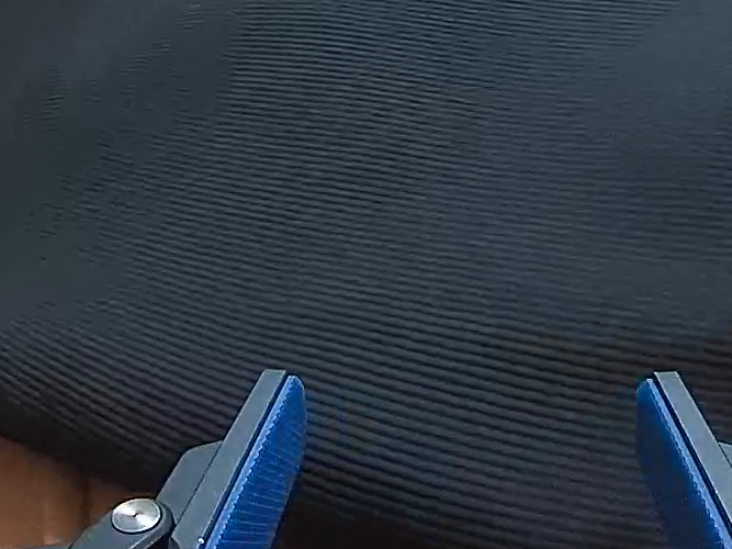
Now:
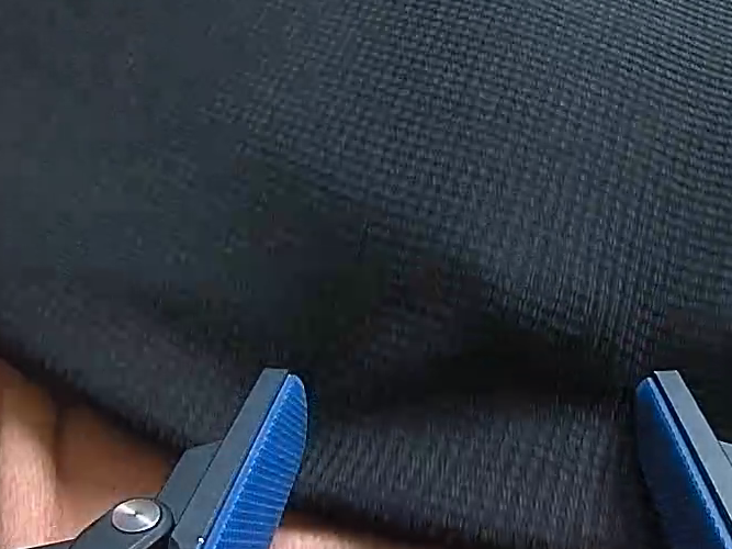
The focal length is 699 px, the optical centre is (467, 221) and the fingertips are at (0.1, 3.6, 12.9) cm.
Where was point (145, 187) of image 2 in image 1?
[147, 285]
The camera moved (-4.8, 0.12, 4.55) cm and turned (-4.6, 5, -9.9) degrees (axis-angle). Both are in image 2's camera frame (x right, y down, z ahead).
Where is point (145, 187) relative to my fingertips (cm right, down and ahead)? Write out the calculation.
In image 1: (147, 285)
Lens distortion: too large to triangulate
Depth: about 14.7 cm
Right of the camera: about -7.3 cm
Down from the camera: about -0.8 cm
Offset = (right, down, depth) - fingertips = (-7.3, -0.8, 14.7) - (0.1, 3.6, 12.9) = (-7.4, -4.4, 1.8) cm
Is that point where the fingertips would close? no
